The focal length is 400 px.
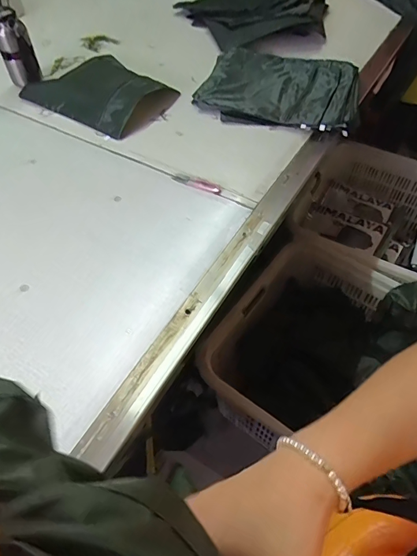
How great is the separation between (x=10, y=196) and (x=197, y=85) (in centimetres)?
52.4

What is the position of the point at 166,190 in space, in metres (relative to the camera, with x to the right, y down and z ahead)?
(-0.083, -0.171, 0.777)

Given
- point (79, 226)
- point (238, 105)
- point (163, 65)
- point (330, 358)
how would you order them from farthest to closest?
1. point (330, 358)
2. point (163, 65)
3. point (238, 105)
4. point (79, 226)

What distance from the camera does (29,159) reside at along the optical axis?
33.13 inches

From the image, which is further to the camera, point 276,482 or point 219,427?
point 219,427

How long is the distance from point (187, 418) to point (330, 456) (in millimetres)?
1080

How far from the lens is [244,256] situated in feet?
2.26

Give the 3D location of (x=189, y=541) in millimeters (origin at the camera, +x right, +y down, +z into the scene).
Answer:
(-7, 105, 159)

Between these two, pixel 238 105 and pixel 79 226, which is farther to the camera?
pixel 238 105

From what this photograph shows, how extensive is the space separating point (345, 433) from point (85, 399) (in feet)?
1.22

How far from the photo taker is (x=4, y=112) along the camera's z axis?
0.94m

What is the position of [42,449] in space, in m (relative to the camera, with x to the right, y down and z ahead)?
(-0.080, 0.082, 0.191)

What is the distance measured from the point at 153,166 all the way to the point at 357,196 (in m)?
1.03

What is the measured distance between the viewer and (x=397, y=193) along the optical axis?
162.9 centimetres

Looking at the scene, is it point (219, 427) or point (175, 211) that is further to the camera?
point (219, 427)

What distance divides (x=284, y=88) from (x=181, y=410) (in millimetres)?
1000

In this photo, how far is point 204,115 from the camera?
0.92m

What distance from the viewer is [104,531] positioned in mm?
140

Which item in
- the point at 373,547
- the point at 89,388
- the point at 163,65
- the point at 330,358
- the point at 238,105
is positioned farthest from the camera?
the point at 330,358

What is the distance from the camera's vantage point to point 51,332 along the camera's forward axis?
595mm

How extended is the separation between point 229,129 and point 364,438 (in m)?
0.76

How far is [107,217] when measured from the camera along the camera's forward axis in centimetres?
73.8

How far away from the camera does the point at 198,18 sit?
1.19 metres
